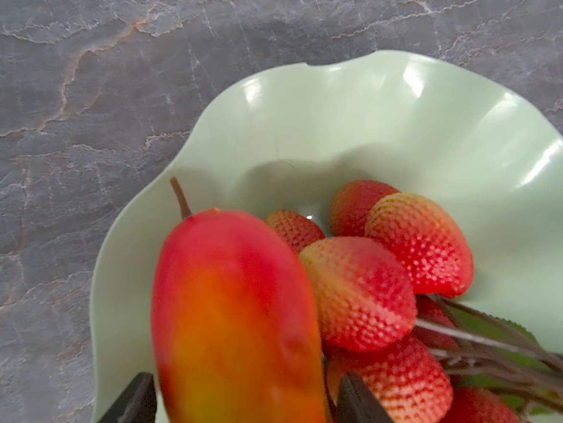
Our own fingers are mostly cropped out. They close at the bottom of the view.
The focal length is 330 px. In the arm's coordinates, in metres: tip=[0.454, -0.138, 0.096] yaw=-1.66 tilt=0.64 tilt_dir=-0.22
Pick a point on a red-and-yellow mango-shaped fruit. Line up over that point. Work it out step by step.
Red-and-yellow mango-shaped fruit: pixel (233, 308)
Spot straight below the gripper: (241, 396)
Offset right in the image ≈ -0.003 m
Offset up in the image ≈ 0.025 m
Image right, in the arm's axes = (cos(yaw), sin(yaw)) = (cos(-1.66), sin(-1.66)) = (-0.089, -0.996)
Image up, in the arm's axes = (-sin(yaw), cos(yaw)) = (0.996, -0.089)
Move = offset right · image right + offset up · image up = -0.003 · (-0.089, -0.996) + 0.025 · (0.996, -0.089) = (0.025, 0.001) m
Goal = tip + move = (0.454, -0.138) + (0.025, 0.001) = (0.479, -0.137) m
Length of the move = √(0.025² + 0.001²) = 0.025 m
Already lined up (within 0.02 m)? 0.025 ≥ 0.02, so no
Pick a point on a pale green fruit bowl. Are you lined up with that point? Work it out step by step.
Pale green fruit bowl: pixel (395, 117)
Spot straight below the gripper: (241, 396)
Offset right in the image ≈ 0.074 m
Offset up in the image ≈ 0.097 m
Image right, in the arm's axes = (cos(yaw), sin(yaw)) = (cos(-1.66), sin(-1.66)) = (-0.089, -0.996)
Image up, in the arm's axes = (-sin(yaw), cos(yaw)) = (0.996, -0.089)
Move = offset right · image right + offset up · image up = 0.074 · (-0.089, -0.996) + 0.097 · (0.996, -0.089) = (0.090, -0.082) m
Goal = tip + move = (0.454, -0.138) + (0.090, -0.082) = (0.544, -0.220) m
Length of the move = √(0.090² + (-0.082)²) = 0.122 m
Lined up (within 0.02 m)? 0.122 ≥ 0.02, so no
